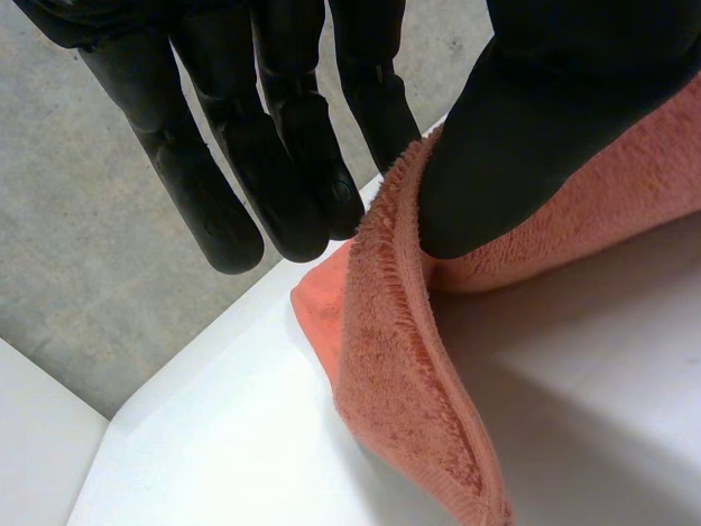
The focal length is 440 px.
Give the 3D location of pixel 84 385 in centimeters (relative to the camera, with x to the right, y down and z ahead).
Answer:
(-38.1, 17.6, 62.5)

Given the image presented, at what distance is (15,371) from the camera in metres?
0.549

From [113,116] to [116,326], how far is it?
291 mm

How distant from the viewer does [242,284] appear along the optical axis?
2.188 feet

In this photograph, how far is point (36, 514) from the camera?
0.422 m

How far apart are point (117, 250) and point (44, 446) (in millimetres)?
255

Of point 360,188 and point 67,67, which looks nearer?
point 67,67

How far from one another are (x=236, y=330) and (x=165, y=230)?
0.188 metres

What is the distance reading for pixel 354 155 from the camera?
68.7cm

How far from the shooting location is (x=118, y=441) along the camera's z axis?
526 mm

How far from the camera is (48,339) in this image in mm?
602

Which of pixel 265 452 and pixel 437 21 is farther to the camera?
pixel 437 21

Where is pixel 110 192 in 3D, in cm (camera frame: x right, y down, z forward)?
(-32.6, -9.6, 59.4)

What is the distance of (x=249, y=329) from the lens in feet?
1.735

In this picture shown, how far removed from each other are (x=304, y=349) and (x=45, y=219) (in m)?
0.428

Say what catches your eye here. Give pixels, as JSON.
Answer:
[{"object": "lifted orange towel", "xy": [405, 363]}]

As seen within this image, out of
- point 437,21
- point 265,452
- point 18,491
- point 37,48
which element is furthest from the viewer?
point 437,21

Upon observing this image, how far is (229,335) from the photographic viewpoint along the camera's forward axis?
55.8 centimetres
